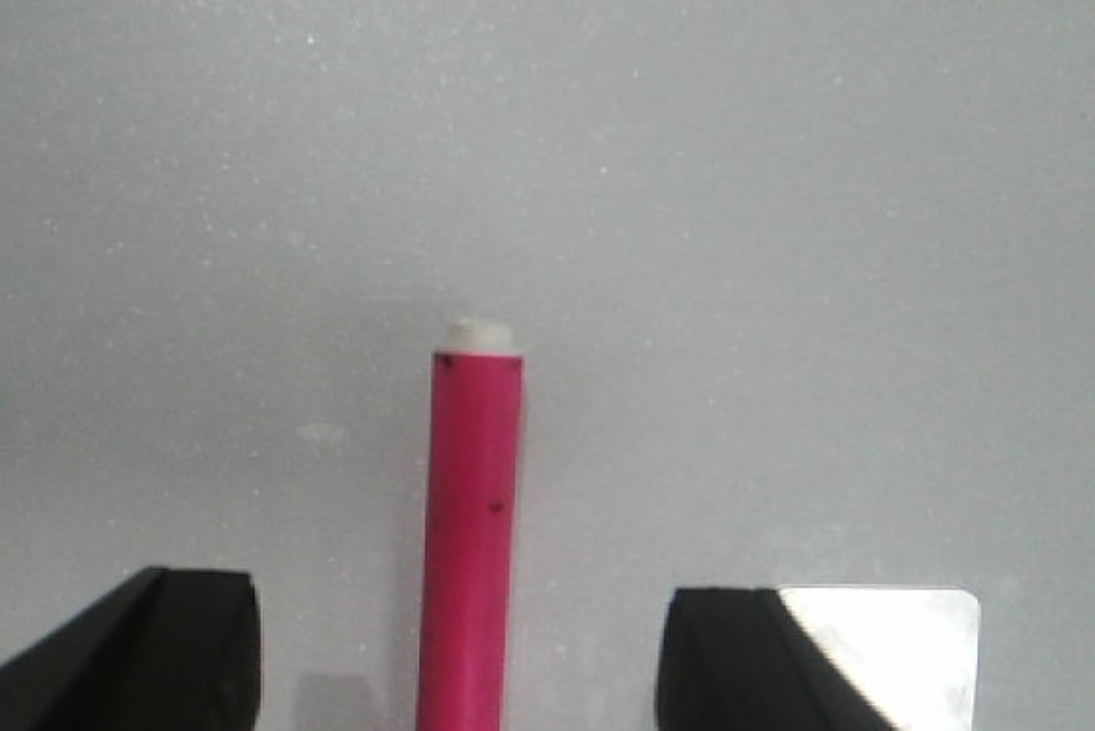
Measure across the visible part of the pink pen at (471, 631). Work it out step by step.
Real size ≈ 1.4 cm
Edges: (422, 629), (504, 633)
Size in pixels = sqrt((504 - 422)^2 + (633 - 629)^2) = 82 px
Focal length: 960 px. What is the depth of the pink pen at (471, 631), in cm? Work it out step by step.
Depth = focal length * real size / size in pixels = 960 * 1.4 / 82 = 16.4 cm
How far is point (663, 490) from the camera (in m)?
0.174
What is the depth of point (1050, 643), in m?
0.175
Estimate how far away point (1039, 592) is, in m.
0.174
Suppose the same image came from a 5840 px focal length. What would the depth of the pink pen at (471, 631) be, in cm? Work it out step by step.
Depth = focal length * real size / size in pixels = 5840 * 1.4 / 82 = 99.7 cm
